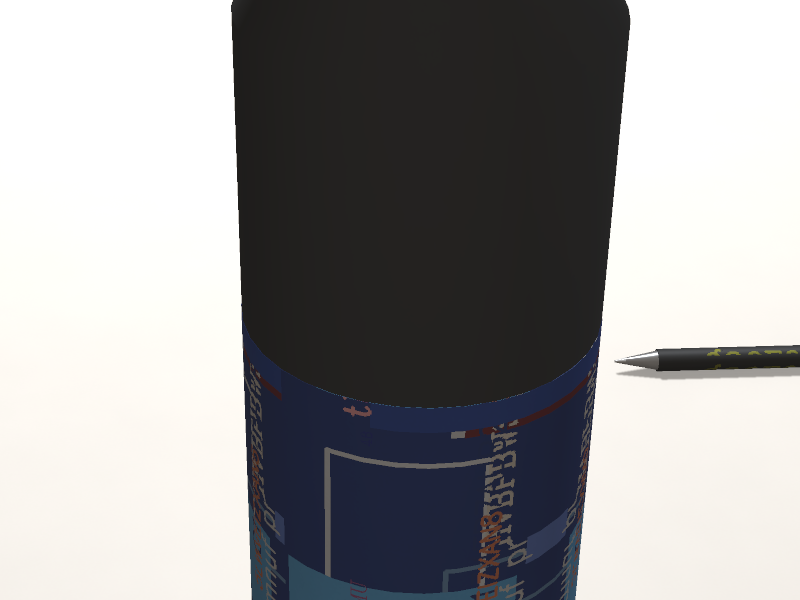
### Find the depth of the point at (527, 225). Measure in inches.
14 inches.

### Quick check: how far is the point at (395, 446) from the point at (766, 346)? Measure in inches.
13 inches.

### Need depth of the point at (766, 346) from the camera. Measure in inches.
27 inches.

### Distance of the point at (395, 446) from the lens? Measure in inches.
15 inches.

